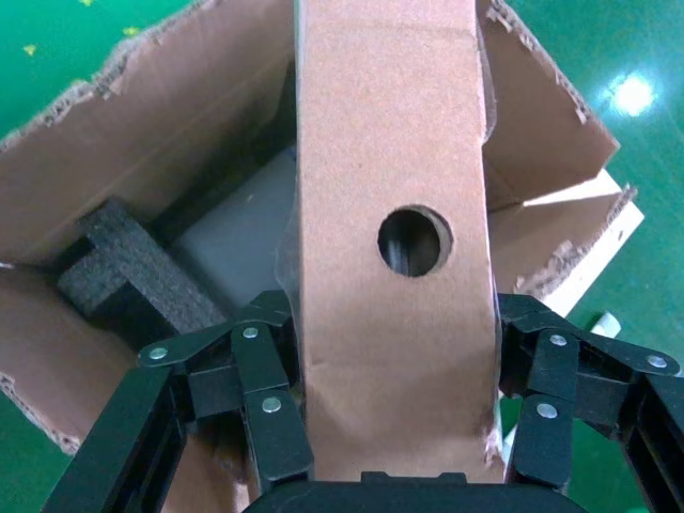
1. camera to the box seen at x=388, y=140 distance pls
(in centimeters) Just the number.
12
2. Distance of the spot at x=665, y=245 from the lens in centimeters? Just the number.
63
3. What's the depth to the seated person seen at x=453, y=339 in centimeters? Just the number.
Not in view
